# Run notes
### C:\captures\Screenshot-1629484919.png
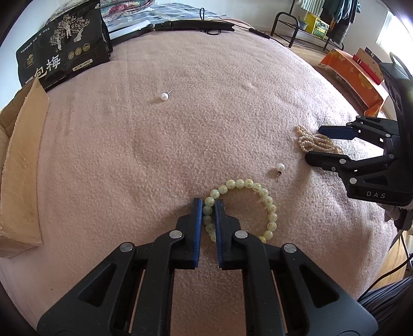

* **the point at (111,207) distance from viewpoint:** 10.9 centimetres
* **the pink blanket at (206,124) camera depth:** 15.4 centimetres
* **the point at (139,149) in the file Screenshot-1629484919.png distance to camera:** 13.6 centimetres
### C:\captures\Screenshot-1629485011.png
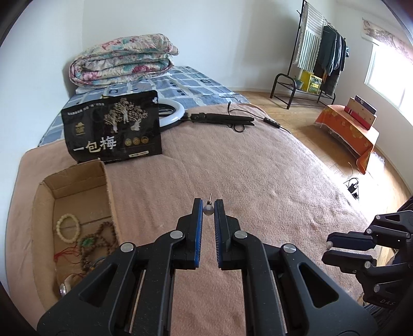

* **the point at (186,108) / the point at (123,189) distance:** 42.0 centimetres
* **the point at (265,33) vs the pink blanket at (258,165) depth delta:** 99.8 centimetres
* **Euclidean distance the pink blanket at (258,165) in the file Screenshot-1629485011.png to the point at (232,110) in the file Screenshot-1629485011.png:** 29.4 centimetres
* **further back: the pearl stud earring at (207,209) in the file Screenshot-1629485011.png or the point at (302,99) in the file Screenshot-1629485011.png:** The point at (302,99) in the file Screenshot-1629485011.png
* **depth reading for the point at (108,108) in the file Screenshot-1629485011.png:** 27.3 centimetres
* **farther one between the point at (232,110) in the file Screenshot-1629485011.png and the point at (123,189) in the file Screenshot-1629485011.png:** The point at (232,110) in the file Screenshot-1629485011.png
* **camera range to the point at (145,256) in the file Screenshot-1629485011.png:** 6.6 centimetres
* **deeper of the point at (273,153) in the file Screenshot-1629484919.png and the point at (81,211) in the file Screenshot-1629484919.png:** The point at (273,153) in the file Screenshot-1629484919.png
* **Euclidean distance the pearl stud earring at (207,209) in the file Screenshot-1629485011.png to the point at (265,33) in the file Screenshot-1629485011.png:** 217.6 centimetres
